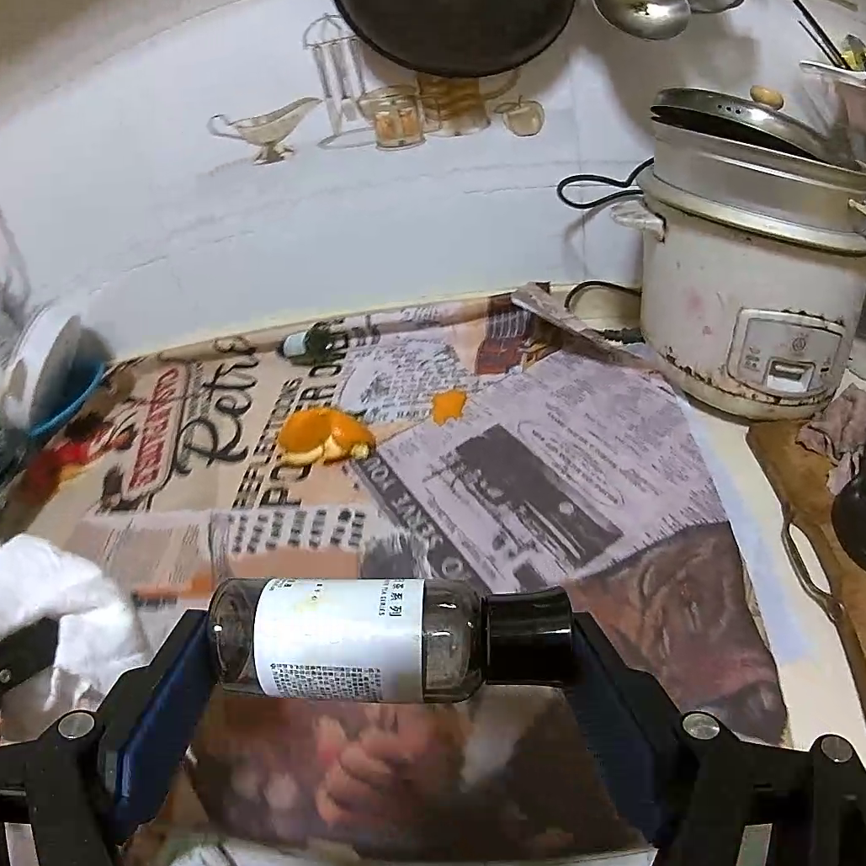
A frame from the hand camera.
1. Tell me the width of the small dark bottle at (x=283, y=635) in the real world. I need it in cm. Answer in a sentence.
Measured across, the small dark bottle at (x=283, y=635) comes to 2.5cm.
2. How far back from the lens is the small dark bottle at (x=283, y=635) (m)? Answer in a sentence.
The small dark bottle at (x=283, y=635) lies at roughly 0.100m from the camera.
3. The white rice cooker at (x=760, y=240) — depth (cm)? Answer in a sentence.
The z-distance from the camera to the white rice cooker at (x=760, y=240) is 28.5cm.
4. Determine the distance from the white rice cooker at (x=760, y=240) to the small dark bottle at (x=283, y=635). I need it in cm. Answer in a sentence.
Measured in 3D, the distance from the white rice cooker at (x=760, y=240) to the small dark bottle at (x=283, y=635) is 42.2cm.
